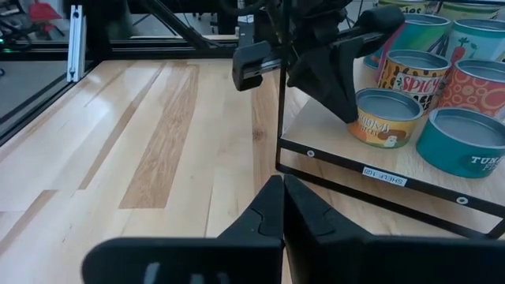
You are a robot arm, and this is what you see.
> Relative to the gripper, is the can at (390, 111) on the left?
no
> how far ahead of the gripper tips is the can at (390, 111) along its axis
6.1 inches more.
